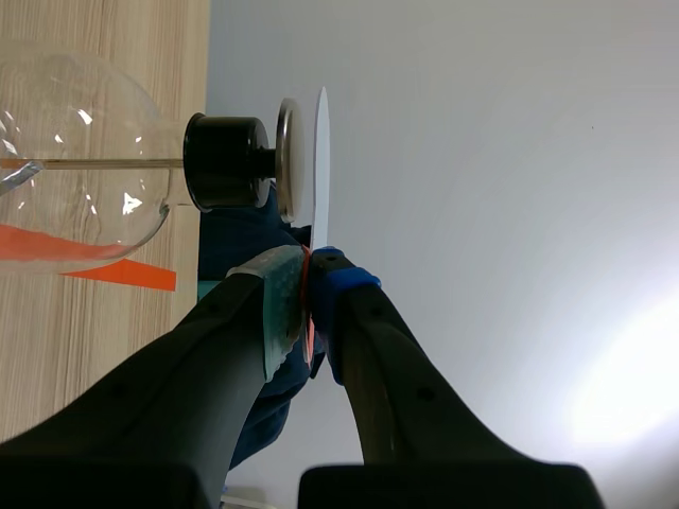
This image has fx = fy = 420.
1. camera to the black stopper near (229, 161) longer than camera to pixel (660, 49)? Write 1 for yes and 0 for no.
0
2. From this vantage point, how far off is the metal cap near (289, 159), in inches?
6.0in.
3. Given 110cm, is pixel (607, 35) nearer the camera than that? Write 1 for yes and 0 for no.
1
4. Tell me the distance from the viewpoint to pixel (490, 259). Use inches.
44.3in.
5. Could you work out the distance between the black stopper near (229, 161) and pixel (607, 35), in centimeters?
99.4cm.
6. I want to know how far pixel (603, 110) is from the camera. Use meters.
0.917m.
